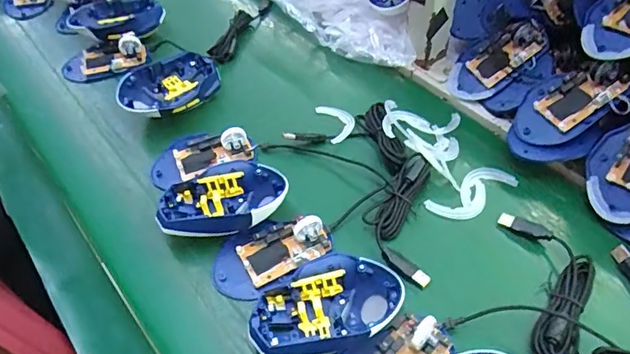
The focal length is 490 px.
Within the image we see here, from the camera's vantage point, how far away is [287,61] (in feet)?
2.119

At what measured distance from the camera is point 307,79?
2.102ft

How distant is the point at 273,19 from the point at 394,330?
18.86 inches

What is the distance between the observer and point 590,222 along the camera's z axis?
45.8 cm

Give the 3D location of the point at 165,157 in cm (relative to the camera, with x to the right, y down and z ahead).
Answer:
(-15.9, -2.1, 52.5)

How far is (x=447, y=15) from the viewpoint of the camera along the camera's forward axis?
1.787 ft

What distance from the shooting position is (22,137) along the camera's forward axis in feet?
1.882

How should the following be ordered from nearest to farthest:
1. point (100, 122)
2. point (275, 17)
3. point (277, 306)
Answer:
1. point (277, 306)
2. point (100, 122)
3. point (275, 17)

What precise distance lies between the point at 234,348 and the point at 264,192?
148 millimetres

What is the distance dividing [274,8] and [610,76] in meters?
0.437

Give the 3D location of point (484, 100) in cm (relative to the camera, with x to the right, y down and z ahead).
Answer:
(19.0, -8.5, 55.3)

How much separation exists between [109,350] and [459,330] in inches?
11.11

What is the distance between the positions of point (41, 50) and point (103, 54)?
0.102m

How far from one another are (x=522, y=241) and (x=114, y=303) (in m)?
0.367

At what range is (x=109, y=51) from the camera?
0.634 m

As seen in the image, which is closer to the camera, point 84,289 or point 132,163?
point 84,289

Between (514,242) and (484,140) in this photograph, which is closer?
(514,242)

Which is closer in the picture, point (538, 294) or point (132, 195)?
point (538, 294)

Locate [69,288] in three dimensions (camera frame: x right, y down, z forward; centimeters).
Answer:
(-21.8, 9.8, 43.6)

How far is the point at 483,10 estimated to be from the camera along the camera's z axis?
0.587 meters

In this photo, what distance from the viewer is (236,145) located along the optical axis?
519 mm

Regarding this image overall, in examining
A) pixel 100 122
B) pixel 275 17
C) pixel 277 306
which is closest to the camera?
pixel 277 306

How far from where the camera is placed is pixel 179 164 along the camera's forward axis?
0.514 m
